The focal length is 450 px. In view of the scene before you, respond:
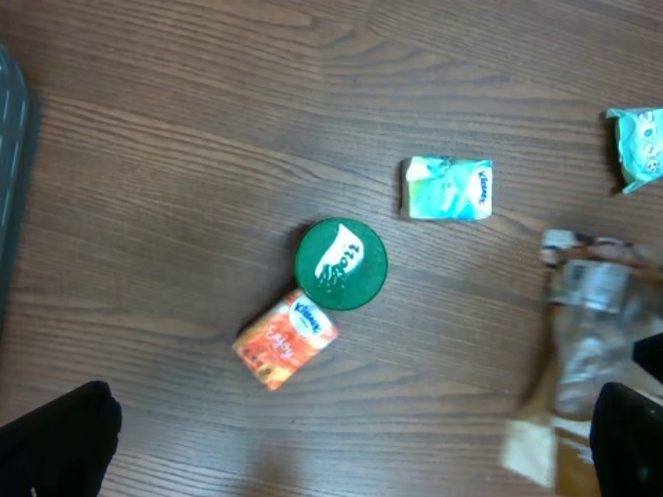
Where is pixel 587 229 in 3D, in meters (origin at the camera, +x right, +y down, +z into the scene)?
(0.239, -0.017, 0.414)

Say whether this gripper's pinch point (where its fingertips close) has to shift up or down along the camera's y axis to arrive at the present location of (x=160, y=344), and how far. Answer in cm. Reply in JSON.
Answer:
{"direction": "down", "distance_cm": 4.8}

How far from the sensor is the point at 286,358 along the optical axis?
0.365 m

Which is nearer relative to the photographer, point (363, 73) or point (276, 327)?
point (276, 327)

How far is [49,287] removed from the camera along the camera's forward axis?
372 mm

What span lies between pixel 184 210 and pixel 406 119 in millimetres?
208

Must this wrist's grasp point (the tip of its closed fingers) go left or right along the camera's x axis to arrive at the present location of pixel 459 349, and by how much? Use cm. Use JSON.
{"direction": "right", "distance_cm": 11.6}

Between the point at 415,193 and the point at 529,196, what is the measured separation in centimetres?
11.8

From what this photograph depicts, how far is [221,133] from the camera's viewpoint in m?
0.382

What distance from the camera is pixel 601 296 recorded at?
0.404m

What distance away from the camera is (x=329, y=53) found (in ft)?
1.277

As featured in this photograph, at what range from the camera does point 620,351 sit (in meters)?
0.406

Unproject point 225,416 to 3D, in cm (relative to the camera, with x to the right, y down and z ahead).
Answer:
(-9.1, 14.5, 38.7)

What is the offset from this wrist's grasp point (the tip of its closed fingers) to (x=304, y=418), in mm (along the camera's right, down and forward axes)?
(-24, 116, 298)

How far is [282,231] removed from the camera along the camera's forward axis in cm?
38.8

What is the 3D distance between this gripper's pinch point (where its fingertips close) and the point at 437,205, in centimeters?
29.9

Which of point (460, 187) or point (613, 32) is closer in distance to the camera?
point (460, 187)

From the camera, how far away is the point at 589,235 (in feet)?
1.359

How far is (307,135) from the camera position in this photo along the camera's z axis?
0.389 metres

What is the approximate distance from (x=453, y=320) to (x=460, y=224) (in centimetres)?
8.7

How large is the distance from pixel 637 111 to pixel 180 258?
421mm

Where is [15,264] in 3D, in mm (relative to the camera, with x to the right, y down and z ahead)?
(-260, 13, 369)

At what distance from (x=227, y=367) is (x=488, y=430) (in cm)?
24.4

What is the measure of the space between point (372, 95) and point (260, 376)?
257 millimetres
